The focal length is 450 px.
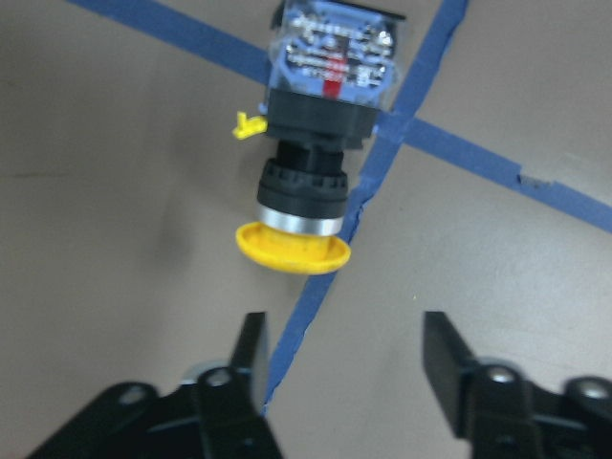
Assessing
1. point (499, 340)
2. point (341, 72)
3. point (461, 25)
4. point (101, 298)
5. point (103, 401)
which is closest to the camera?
point (103, 401)

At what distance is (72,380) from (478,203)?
0.608 feet

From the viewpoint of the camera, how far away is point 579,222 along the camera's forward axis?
19.3cm

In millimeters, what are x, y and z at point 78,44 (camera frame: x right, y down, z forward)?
(-74, -58, 141)

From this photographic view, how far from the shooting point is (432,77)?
160 mm

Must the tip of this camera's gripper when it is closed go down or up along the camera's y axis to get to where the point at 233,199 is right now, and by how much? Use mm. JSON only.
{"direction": "up", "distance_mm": 49}

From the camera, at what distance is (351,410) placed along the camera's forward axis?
0.218 meters

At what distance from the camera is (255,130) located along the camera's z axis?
0.431ft

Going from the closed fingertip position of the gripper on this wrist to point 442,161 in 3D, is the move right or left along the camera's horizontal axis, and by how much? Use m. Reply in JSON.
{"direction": "right", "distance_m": 0.038}

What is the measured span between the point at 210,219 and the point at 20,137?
2.68 inches

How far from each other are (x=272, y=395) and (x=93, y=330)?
83 millimetres

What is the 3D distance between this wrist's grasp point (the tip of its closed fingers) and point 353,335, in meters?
0.043

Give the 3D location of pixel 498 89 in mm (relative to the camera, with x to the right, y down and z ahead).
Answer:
(68, -51, 165)

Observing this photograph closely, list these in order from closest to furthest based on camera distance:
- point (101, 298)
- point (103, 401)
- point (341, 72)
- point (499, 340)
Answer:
point (103, 401)
point (341, 72)
point (101, 298)
point (499, 340)

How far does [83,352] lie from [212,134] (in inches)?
4.20

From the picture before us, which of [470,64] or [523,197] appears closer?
[470,64]

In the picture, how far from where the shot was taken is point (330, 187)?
0.137 meters

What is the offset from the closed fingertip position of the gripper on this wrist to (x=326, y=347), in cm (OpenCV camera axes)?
(-0.6, 1.5, 4.2)

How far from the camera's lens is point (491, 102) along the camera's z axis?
0.548 ft

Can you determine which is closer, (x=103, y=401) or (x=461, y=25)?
(x=103, y=401)

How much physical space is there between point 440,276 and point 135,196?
0.128 metres

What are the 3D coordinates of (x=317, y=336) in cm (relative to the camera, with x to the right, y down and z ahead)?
(0.2, 4.8, 19.8)

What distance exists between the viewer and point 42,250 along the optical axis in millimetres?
165

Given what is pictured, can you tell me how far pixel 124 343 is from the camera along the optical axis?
18.5cm

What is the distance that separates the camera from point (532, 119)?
172 millimetres

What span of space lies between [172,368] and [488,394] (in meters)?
0.139

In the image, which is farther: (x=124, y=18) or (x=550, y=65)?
(x=550, y=65)
